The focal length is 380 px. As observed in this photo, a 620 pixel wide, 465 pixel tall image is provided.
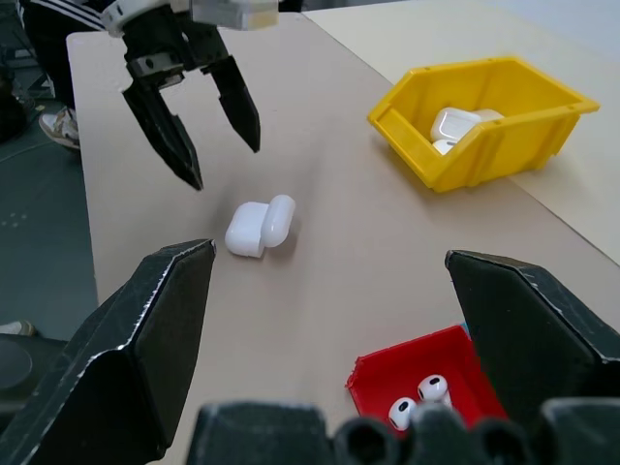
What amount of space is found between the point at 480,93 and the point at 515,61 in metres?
0.04

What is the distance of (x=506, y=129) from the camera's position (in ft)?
1.02

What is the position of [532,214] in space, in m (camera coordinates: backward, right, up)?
(-0.347, 0.209, 0.016)

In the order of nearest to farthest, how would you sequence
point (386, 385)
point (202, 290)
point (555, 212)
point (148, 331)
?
point (148, 331)
point (202, 290)
point (386, 385)
point (555, 212)

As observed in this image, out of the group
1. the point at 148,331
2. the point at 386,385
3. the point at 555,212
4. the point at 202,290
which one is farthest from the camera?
the point at 555,212

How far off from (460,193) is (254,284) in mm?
215

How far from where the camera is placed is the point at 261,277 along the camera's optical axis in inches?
11.43

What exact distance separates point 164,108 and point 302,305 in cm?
16.5

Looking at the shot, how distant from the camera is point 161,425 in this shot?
6.4cm

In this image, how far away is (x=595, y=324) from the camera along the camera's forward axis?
2.41 inches

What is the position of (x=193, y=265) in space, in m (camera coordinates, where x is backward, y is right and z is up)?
(-0.083, -0.024, -0.007)

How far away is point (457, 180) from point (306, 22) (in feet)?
1.58

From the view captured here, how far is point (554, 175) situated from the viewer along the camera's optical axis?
391mm

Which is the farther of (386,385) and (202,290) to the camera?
(386,385)

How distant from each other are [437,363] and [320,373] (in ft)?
0.24

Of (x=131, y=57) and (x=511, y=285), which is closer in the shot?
(x=511, y=285)

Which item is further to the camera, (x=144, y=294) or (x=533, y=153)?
(x=533, y=153)

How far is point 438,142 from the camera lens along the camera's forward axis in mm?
378

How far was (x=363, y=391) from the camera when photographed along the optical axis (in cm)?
22.6

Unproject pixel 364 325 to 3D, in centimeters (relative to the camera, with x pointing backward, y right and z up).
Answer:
(-26.2, 4.1, -6.4)

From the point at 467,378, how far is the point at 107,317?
0.23 m

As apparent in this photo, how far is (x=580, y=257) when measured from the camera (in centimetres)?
31.2

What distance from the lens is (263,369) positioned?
0.786ft
